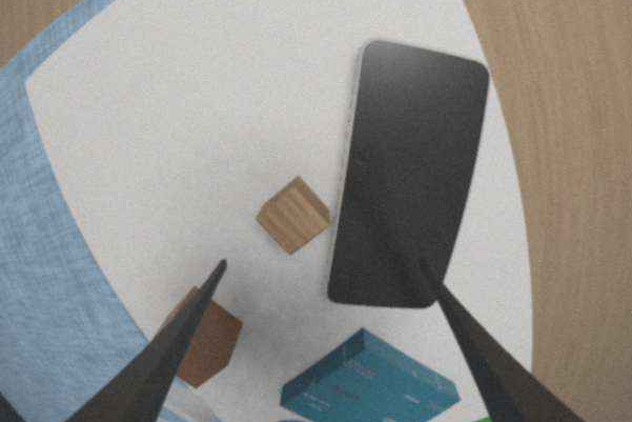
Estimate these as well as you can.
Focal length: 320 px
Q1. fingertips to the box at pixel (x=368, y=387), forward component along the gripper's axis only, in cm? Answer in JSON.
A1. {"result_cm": 2.7}

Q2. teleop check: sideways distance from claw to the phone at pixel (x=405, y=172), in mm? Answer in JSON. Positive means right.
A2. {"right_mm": 42}

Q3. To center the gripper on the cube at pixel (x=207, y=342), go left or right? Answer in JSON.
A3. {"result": "left"}

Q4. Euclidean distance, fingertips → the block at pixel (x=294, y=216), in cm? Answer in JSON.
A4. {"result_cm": 2.9}

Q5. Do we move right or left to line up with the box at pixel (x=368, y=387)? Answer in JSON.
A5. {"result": "right"}

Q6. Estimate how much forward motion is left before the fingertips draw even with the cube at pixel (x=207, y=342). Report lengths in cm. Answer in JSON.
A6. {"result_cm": 1.5}

